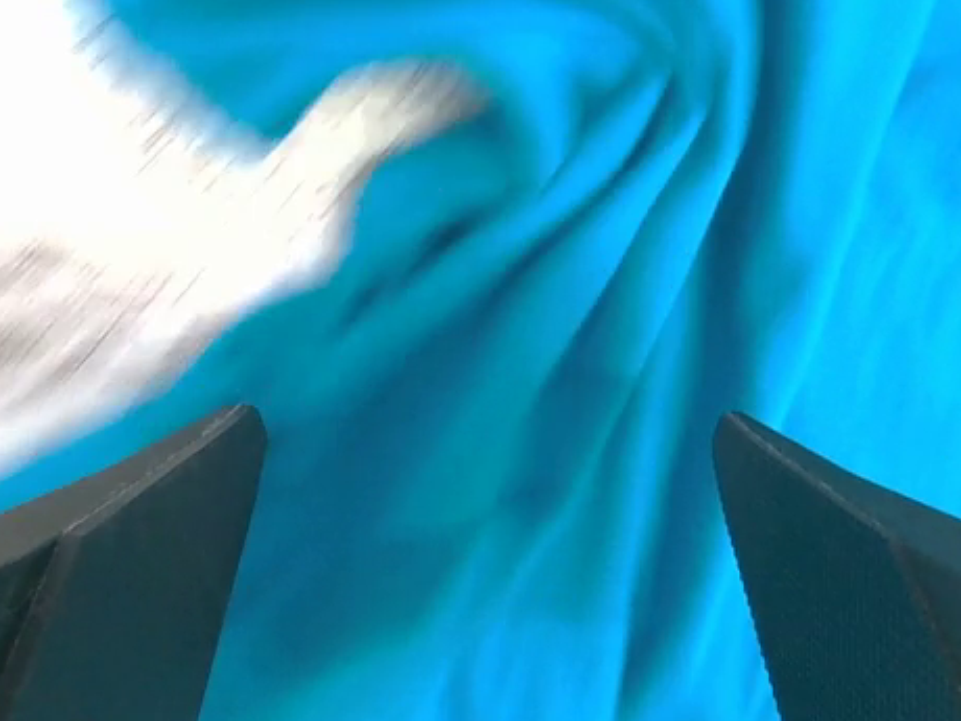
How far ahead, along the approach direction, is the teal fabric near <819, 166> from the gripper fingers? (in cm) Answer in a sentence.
Projected onto the approach axis, the distance from the fingertips to the teal fabric near <819, 166> comes to 6.2 centimetres.

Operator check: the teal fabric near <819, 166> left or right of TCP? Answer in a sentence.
The lateral correction needed for the teal fabric near <819, 166> is to the right.

